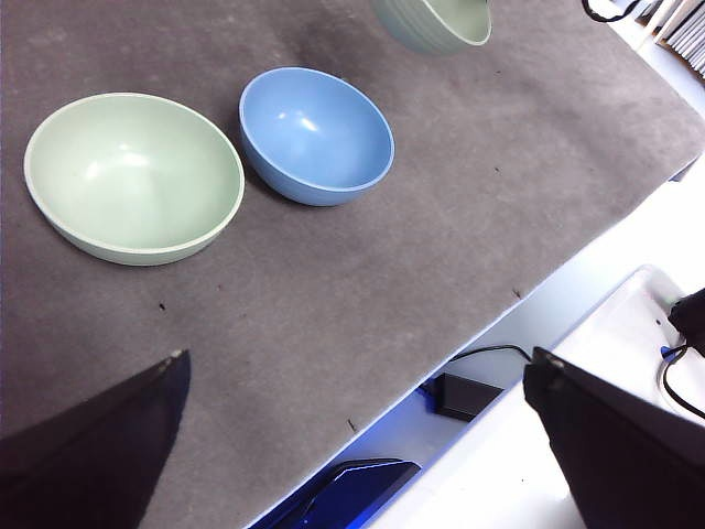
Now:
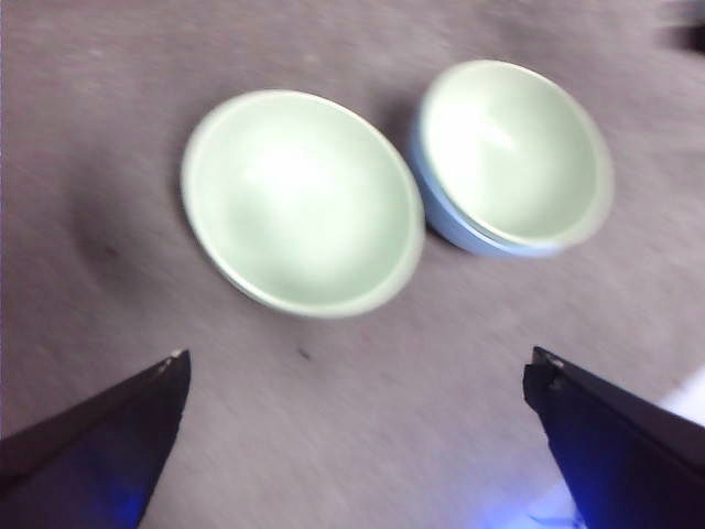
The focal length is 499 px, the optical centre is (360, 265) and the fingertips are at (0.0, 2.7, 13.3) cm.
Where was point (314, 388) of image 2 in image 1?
[173, 331]
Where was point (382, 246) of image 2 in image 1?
[219, 202]
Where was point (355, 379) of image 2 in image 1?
[212, 320]
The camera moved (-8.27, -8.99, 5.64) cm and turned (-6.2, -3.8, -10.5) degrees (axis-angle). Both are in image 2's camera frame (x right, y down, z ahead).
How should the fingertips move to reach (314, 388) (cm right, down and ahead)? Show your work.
In image 1: (173, 331)
Lens distortion: small
Without the rotation = (173, 331) rotated by (6.2, 3.8, 10.5) degrees = (207, 245)
Shift in y = 245 - 388 = -143 px
Pixels from centre = 245 - 265 = -20 px
Depth = (focal length * move down - pixels from centre * move ahead) / shift = (499 * (-8.99) - (-20) * 5.64) / (-143) = (-4486.01 - (-112.8)) / (-143) = -4373.21 / (-143) = 30.6 cm
Right of the camera = (x - centre x) * depth / focal length = (314 - 360) * 30.6 / 499 = -2.8 cm
Down from the camera = (y - centre y) * depth / focal length = (388 - 265) * 30.6 / 499 = 7.5 cm
From the fingertips = (right, down, depth) - fingertips = (-2.8, 7.5, 30.6) - (0.0, 2.7, 13.3) = (-2.8, 4.8, 17.3) cm
Between the fingers? no
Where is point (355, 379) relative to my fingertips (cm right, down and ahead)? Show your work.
In image 1: (212, 320)
Lens distortion: small
Without the rotation = (212, 320) rotated by (6.2, 3.8, 10.5) degrees = (245, 241)
Shift in y = 241 - 379 = -138 px
Pixels from centre = 241 - 265 = -24 px
Depth = (focal length * move down - pixels from centre * move ahead) / shift = (499 * (-8.99) - (-24) * 5.64) / (-138) = (-4486.01 - (-135.36)) / (-138) = -4350.65 / (-138) = 31.5 cm
Right of the camera = (x - centre x) * depth / focal length = (355 - 360) * 31.5 / 499 = -0.3 cm
Down from the camera = (y - centre y) * depth / focal length = (379 - 265) * 31.5 / 499 = 7.2 cm
From the fingertips = (right, down, depth) - fingertips = (-0.3, 7.2, 31.5) - (0.0, 2.7, 13.3) = (-0.3, 4.5, 18.2) cm
Between the fingers? no
